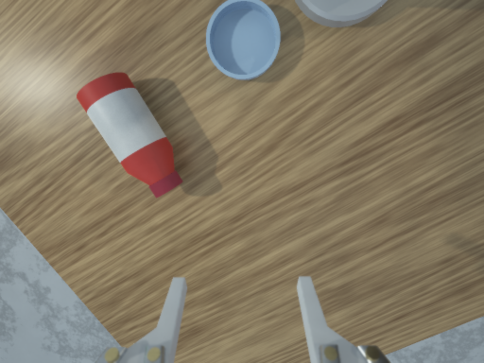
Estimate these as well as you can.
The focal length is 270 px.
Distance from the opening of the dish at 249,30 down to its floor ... 1.5 cm
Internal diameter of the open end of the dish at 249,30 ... 5.7 cm
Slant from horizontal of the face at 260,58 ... 0 deg
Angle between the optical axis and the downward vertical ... 16 deg
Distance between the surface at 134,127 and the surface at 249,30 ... 13.2 cm
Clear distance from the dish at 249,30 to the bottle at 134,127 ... 7.2 cm
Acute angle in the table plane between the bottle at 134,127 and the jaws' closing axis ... 60 deg
